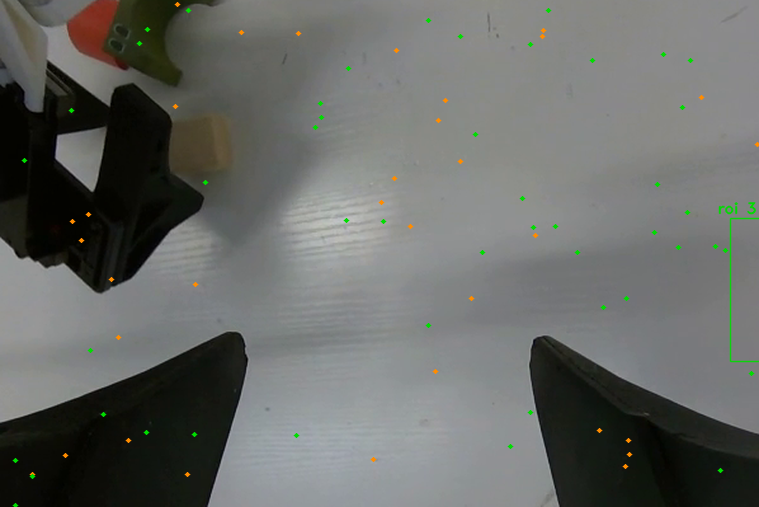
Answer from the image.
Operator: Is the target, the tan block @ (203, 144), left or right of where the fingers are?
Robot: Left
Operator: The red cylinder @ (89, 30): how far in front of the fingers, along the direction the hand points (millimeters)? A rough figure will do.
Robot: 207 mm
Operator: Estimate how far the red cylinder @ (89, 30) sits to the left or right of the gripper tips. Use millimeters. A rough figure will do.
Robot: 175 mm left
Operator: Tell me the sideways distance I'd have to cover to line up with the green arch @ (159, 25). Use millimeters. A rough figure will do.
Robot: 137 mm left
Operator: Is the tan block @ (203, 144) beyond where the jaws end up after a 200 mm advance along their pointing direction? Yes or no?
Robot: No
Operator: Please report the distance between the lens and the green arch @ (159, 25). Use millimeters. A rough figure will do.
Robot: 284 mm
